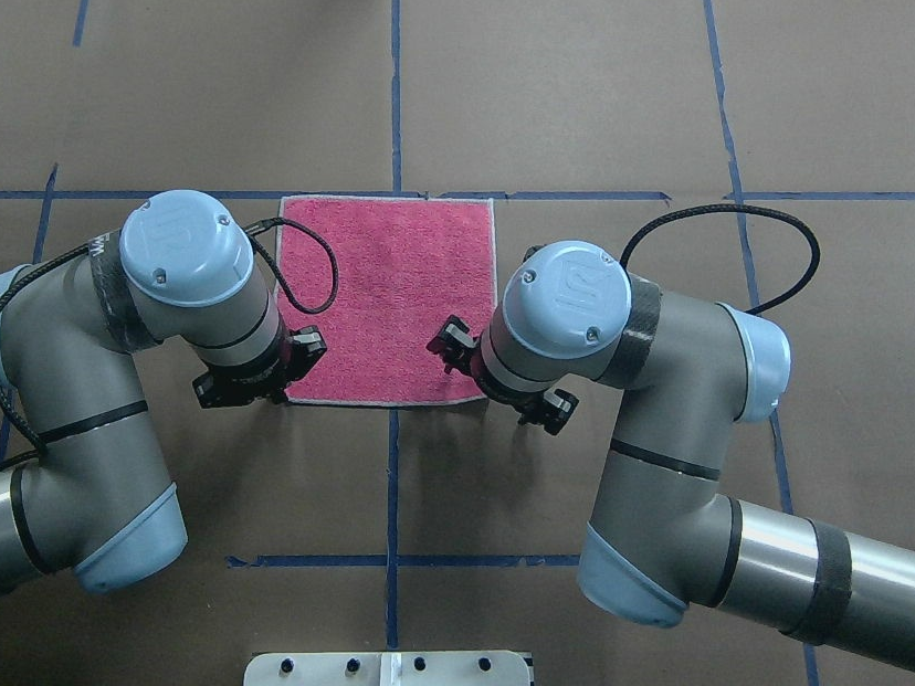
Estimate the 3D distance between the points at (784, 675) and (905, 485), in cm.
23.4
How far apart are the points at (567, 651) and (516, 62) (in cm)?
67.1
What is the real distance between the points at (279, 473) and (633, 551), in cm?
39.8
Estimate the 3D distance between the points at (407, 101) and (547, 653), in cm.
62.4
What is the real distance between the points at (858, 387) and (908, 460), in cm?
8.5
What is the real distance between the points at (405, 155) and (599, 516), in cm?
51.7
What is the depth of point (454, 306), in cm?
84.7
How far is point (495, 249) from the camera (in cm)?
86.9
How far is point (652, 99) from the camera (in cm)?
94.4
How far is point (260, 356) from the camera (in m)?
0.63
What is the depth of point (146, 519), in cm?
50.2
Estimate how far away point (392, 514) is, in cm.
77.1
